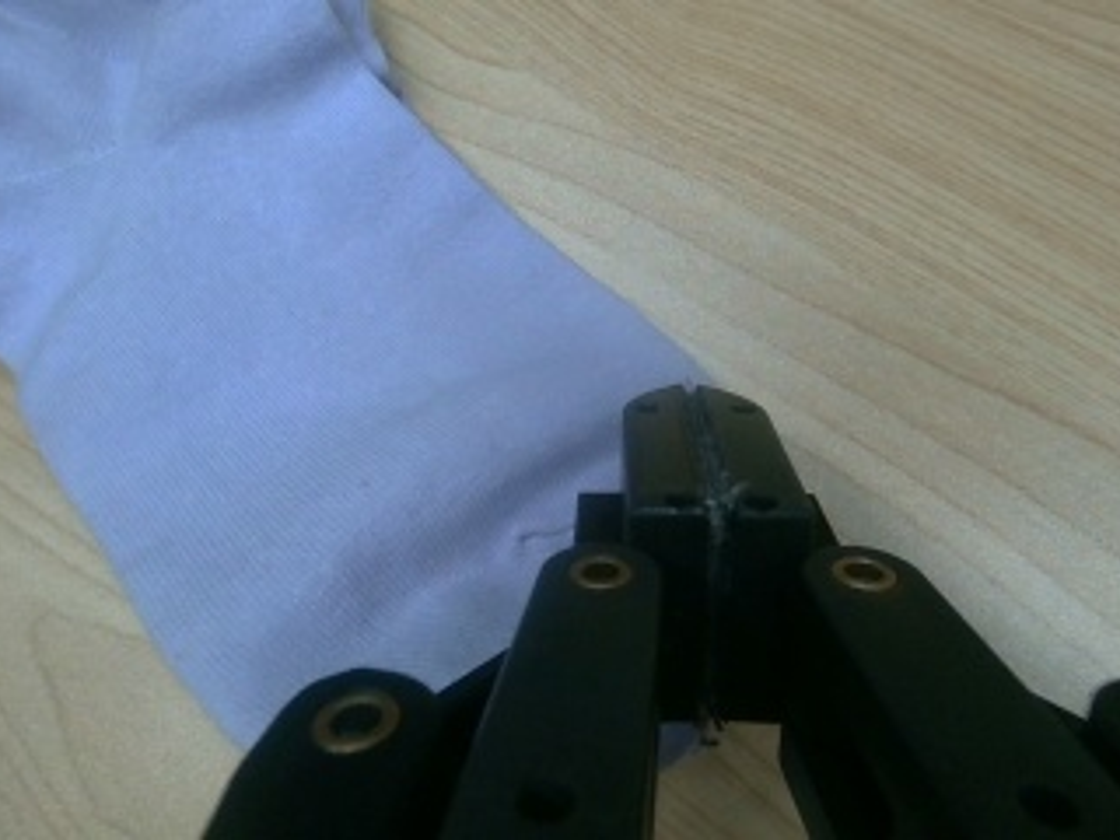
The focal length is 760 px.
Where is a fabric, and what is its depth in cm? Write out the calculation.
Pixel: (327, 369)
Endpoints: (45, 457), (411, 120)
Span in the image = √((411 − 45)² + (457 − 120)²) = 498 px
Actual span ≈ 8.8 cm
Depth = focal length × actual span ÷ span in the image = 760 × 8.8 ÷ 498 = 13.4 cm
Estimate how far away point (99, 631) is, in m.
0.119
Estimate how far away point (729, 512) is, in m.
0.077
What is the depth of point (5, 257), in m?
0.139
